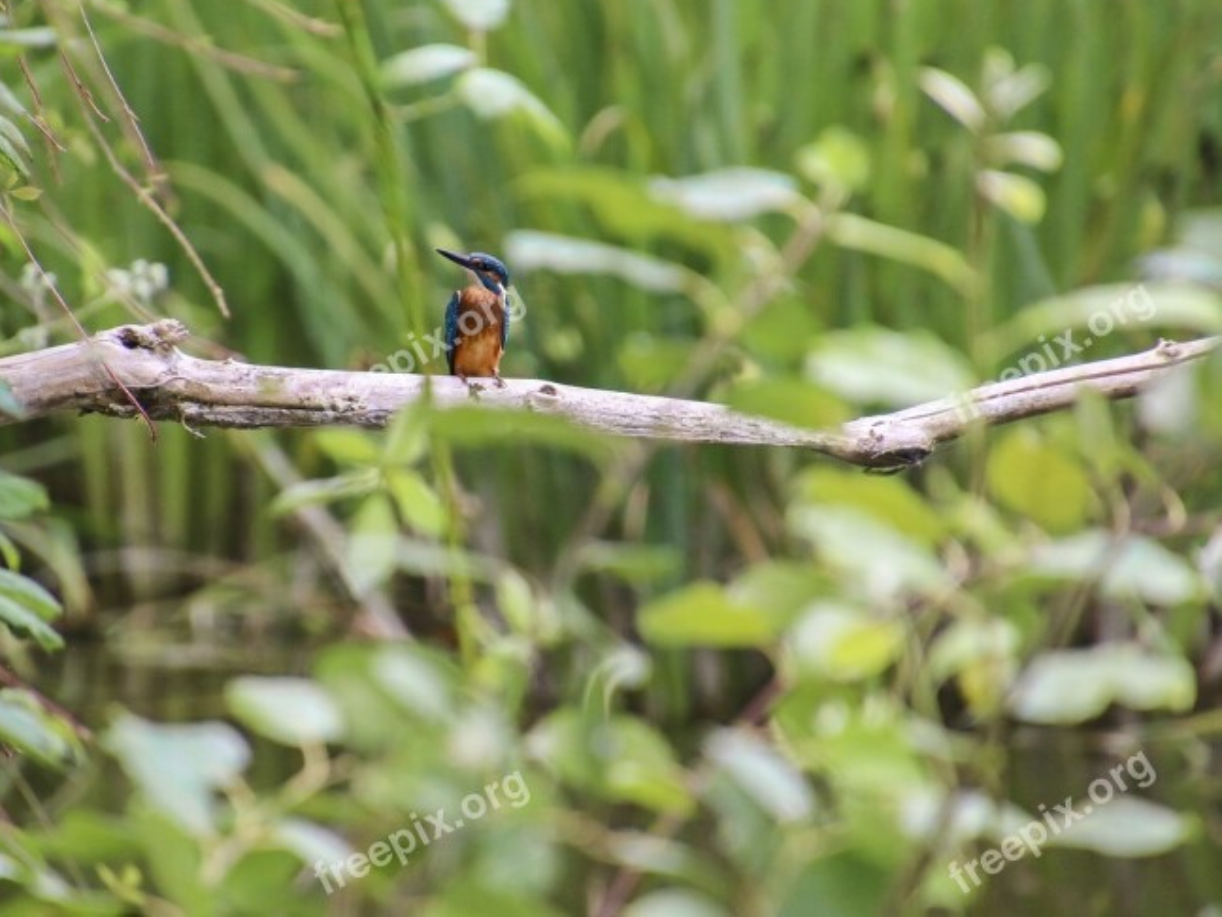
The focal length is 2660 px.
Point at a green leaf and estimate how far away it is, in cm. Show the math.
Pixel: (600, 263)
Endpoints: (504, 242), (711, 285)
Apparent span = sqrt((711 - 504)^2 + (285 - 242)^2) = 211 px
Actual span: about 9.5 cm
Distance from the camera = focal length * actual span / apparent span = 2660 * 9.5 / 211 = 119.8 cm
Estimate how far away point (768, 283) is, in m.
1.18
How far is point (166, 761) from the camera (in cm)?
116.5
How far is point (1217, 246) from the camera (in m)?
1.18
